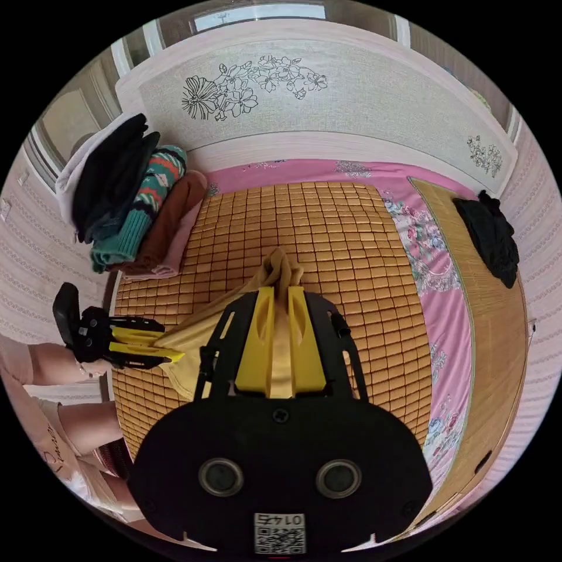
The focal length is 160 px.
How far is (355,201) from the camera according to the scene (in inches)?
13.28

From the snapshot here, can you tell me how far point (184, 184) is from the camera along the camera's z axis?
0.281 metres

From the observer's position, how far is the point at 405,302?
26.0 cm

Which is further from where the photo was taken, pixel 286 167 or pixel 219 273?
pixel 286 167

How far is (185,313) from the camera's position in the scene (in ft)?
0.912

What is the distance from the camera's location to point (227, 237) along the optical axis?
32.5cm

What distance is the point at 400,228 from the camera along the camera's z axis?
0.313 m

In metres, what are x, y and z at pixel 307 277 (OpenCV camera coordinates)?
(0.043, -0.019, 0.288)

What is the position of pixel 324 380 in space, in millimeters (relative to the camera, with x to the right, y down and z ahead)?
(17, 38, 60)

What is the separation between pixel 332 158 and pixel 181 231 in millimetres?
481

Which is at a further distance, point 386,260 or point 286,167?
point 286,167

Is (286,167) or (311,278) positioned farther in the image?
(286,167)

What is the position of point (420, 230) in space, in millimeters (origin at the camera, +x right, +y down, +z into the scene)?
(339, -142, 310)

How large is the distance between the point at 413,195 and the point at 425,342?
40.2 cm

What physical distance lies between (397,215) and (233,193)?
1.366ft

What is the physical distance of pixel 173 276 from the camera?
0.299m

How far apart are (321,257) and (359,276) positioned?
7.8cm

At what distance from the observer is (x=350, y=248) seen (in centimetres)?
30.0

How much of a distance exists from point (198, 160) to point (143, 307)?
1.488 feet

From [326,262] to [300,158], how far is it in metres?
0.370

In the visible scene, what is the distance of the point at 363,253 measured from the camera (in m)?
0.295
